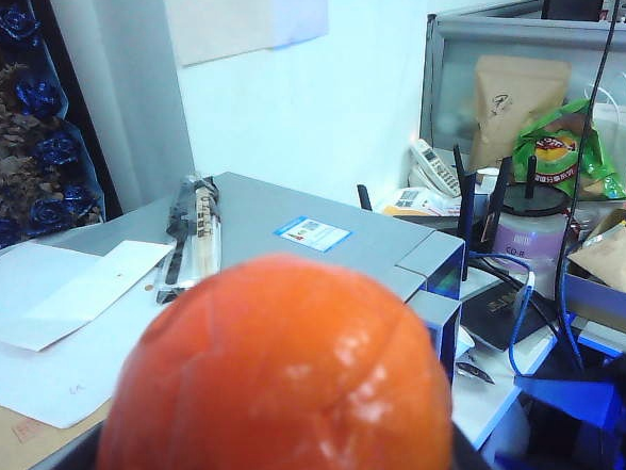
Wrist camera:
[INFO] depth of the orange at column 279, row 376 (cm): 7.8
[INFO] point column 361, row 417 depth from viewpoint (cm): 7.8
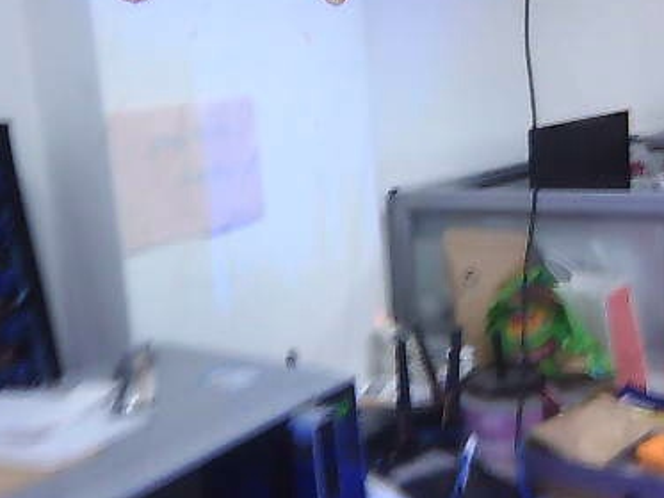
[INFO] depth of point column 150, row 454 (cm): 74.4
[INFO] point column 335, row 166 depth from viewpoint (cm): 147.1
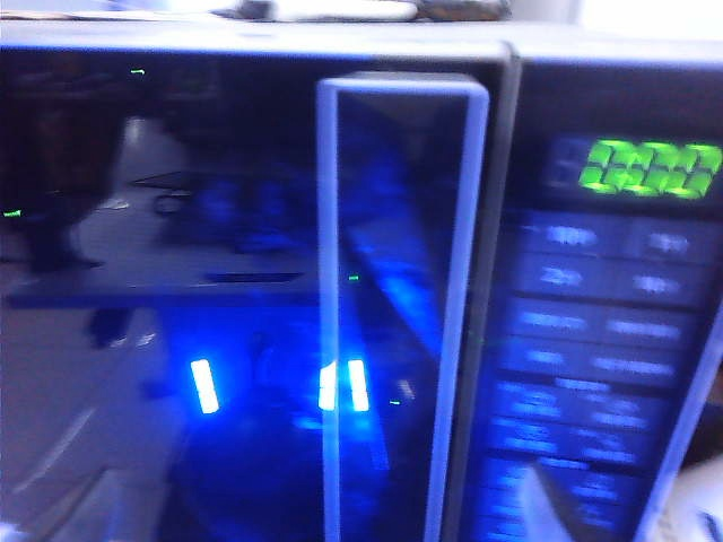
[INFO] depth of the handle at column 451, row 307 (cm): 14.1
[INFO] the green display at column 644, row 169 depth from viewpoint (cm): 14.8
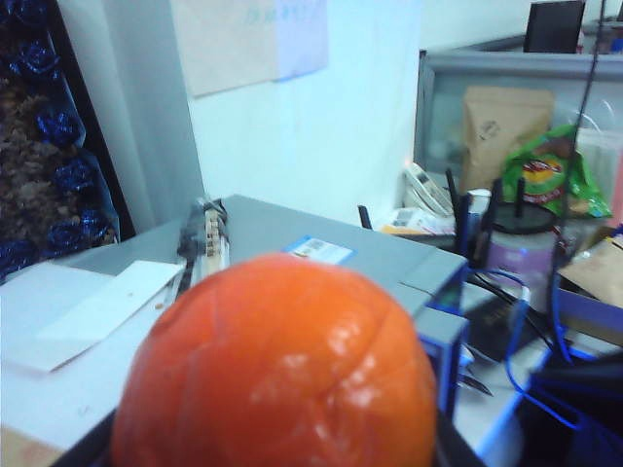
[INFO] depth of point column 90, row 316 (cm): 35.2
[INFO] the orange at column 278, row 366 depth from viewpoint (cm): 7.5
